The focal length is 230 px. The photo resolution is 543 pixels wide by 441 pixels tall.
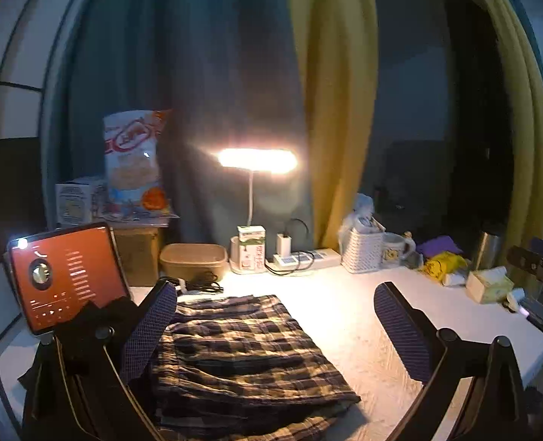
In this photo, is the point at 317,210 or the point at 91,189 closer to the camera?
the point at 91,189

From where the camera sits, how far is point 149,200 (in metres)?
0.506

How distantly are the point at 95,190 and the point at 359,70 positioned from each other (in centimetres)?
70.8

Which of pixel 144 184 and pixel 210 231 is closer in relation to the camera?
pixel 144 184

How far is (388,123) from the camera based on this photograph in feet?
2.652

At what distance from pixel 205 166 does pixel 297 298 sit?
0.379 metres

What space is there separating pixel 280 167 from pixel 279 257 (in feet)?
0.837

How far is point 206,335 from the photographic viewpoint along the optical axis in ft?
0.950

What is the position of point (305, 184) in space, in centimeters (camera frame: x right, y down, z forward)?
(8.4, -8.8, 56.6)

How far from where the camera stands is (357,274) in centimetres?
58.3

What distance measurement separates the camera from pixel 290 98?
46.8cm

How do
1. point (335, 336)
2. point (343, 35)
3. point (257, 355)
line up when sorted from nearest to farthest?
point (257, 355), point (335, 336), point (343, 35)

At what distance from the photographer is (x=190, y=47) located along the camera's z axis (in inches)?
17.18

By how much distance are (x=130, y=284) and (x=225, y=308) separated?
0.270 m

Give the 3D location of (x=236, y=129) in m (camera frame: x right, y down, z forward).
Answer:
(-0.082, -0.213, 0.509)

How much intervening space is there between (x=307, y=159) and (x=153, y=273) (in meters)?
0.446

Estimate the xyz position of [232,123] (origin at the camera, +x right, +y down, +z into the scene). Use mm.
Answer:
(-91, -226, 505)

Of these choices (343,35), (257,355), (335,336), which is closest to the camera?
(257,355)

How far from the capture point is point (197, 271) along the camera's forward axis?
50.8cm

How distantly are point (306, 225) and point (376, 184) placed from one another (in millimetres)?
387

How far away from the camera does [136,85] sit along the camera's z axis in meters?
0.475

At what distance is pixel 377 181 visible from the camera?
31.99 inches
